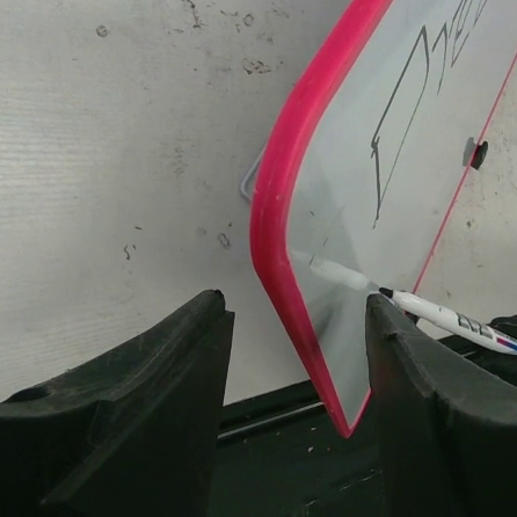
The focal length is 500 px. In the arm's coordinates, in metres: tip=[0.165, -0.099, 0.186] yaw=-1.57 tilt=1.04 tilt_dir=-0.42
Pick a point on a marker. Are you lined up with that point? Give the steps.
Marker: pixel (438, 314)
Where the gripper would land if lowered vertically: (133, 277)
Error right in the picture ≈ 0.101 m
Error up in the picture ≈ -0.014 m
Picture right, in the arm's axes = (cos(yaw), sin(yaw)) = (cos(-1.57), sin(-1.57)) = (0.001, -1.000)
Picture up, in the arm's axes = (-sin(yaw), cos(yaw)) = (1.000, 0.001)
Move = error right · picture right + error up · picture up = 0.101 · (0.001, -1.000) + (-0.014) · (1.000, 0.001) = (-0.014, -0.101) m
Goal = tip + move = (0.165, -0.099) + (-0.014, -0.101) = (0.151, -0.200) m
Length of the move = √((-0.014)² + (-0.101)²) = 0.102 m
Lined up (within 0.02 m)? 0.102 ≥ 0.02, so no
